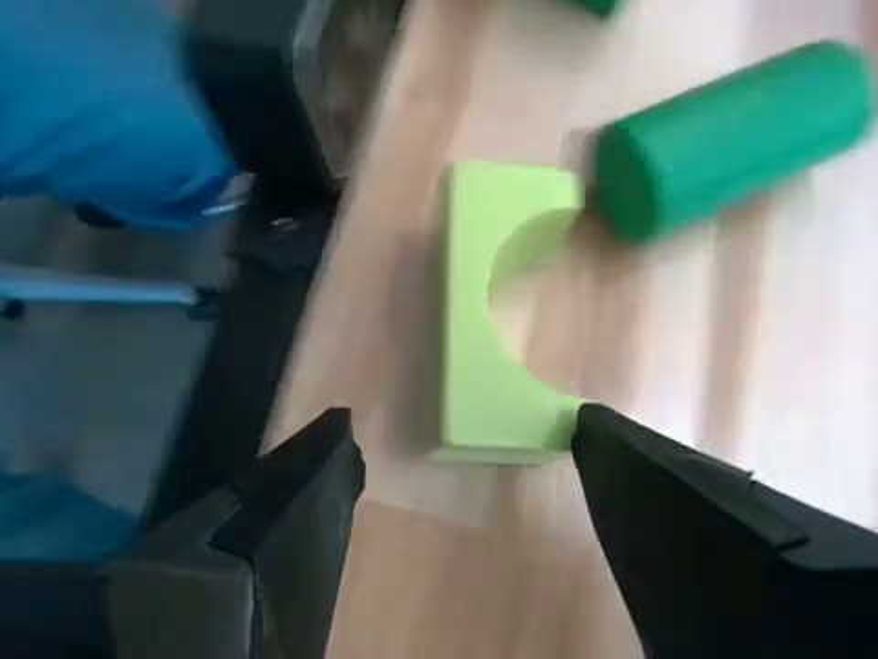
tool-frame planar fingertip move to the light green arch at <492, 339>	Right by 0.4 cm, up by 1.4 cm
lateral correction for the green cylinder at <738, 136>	Right by 6.1 cm
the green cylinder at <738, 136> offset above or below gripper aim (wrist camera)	Up by 5.1 cm
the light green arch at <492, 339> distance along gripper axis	1.2 cm
